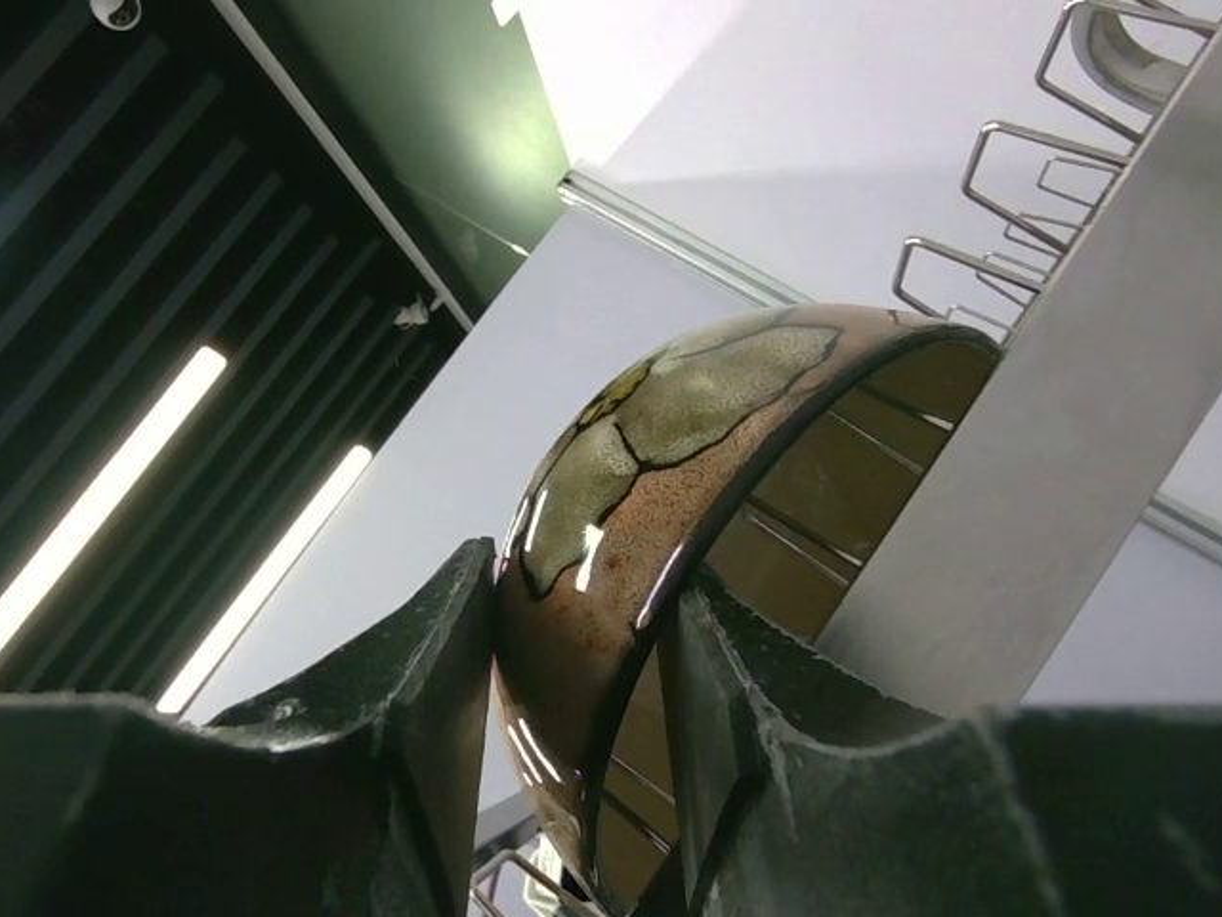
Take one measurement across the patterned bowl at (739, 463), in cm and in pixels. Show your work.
Physical size ≈ 9.3 cm
Edges: (522, 780), (842, 307)
Apparent size = √((842 - 522)² + (780 - 307)²) = 571 px
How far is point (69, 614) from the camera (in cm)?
218.8
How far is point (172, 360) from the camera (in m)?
2.110
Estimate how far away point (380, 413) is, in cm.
293.6
